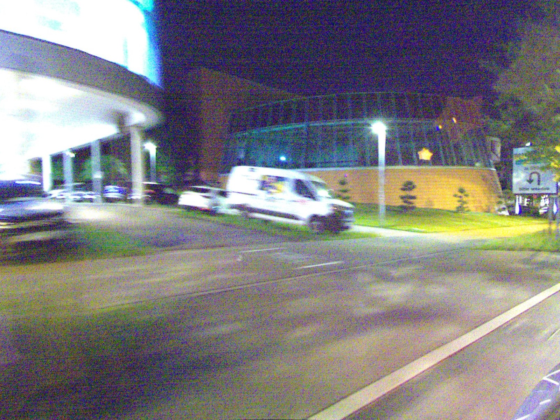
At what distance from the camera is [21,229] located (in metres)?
6.37

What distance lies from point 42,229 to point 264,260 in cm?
444

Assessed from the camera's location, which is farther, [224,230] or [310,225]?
[310,225]

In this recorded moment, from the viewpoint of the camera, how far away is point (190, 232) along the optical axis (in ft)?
36.5

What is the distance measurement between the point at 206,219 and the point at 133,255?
23.8 ft

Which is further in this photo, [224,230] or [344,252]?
[224,230]

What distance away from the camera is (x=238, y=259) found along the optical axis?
760cm

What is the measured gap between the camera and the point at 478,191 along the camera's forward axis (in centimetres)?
3393

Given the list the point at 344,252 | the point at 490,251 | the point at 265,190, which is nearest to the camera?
the point at 344,252

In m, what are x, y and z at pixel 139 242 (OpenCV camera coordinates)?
(-3.65, 0.80, 9.00)

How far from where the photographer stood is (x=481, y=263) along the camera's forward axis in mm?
8382

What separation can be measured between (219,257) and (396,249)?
522cm

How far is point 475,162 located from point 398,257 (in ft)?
104

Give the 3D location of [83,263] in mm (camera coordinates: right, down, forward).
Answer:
(-3821, 991, 6706)

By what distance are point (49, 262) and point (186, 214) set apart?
9.58 m

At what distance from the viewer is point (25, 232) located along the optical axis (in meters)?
6.39

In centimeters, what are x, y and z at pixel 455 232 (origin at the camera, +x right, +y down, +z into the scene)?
(813, 101, 1626)

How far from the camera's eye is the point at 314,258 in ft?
26.8

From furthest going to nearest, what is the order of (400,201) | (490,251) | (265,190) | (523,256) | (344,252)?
(400,201), (265,190), (490,251), (523,256), (344,252)

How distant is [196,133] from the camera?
39.4m

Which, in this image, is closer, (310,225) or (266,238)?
(266,238)

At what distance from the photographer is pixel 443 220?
21446 millimetres

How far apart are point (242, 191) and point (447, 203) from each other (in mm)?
23758
